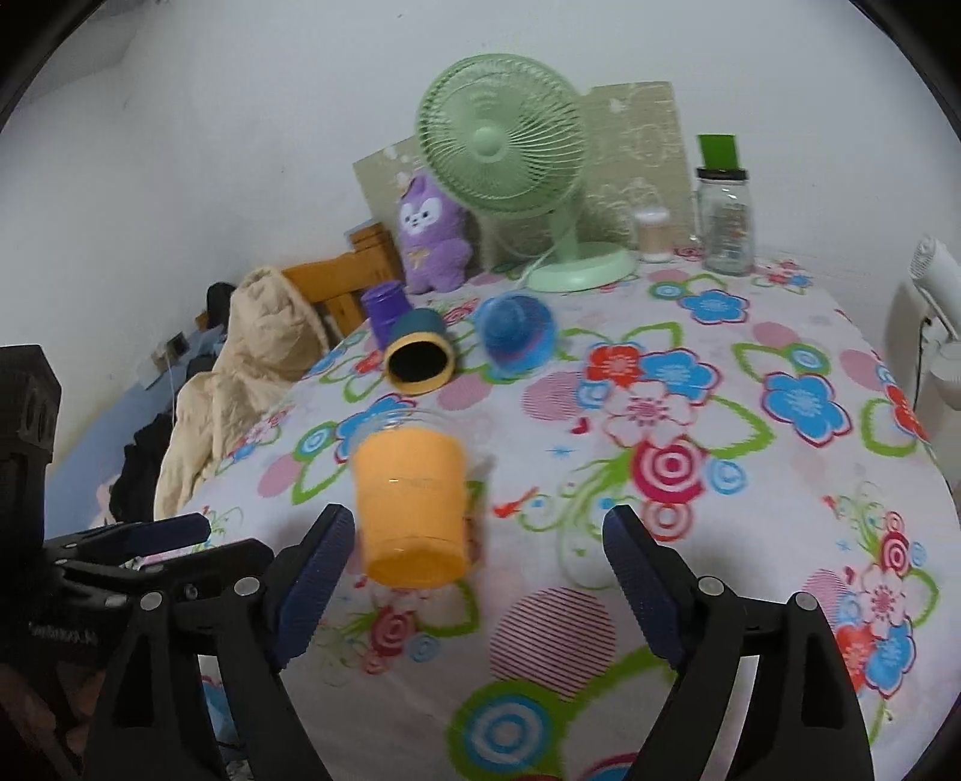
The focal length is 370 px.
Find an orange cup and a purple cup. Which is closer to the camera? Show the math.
Orange cup: pixel (408, 465), depth ≈ 18.3 cm
Purple cup: pixel (385, 302), depth ≈ 42.1 cm
Depths: 18.3 < 42.1
Closer to the camera: orange cup
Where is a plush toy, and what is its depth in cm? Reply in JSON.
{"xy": [435, 253], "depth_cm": 56.7}
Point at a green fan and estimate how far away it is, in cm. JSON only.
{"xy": [502, 139], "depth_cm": 31.8}
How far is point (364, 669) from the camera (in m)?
0.156
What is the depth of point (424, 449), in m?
0.191
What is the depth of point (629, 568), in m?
0.091
